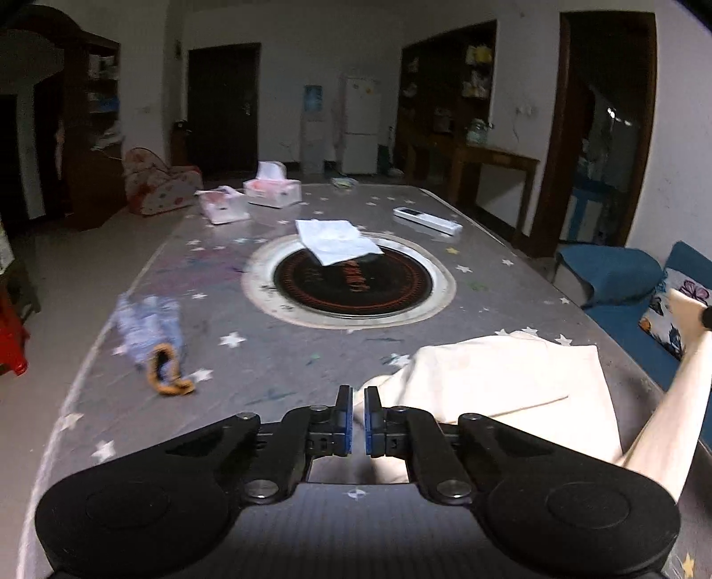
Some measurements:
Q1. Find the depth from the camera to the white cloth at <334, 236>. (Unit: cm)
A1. 58.9 cm.

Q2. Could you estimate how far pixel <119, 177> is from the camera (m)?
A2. 2.855 m.

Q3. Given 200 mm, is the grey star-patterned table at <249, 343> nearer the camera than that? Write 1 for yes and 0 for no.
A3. 0

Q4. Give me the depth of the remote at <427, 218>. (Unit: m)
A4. 0.687 m.

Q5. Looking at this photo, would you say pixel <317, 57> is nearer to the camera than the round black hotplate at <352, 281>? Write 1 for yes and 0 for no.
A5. 0

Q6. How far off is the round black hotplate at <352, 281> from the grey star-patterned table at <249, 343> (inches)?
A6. 7.4 in.

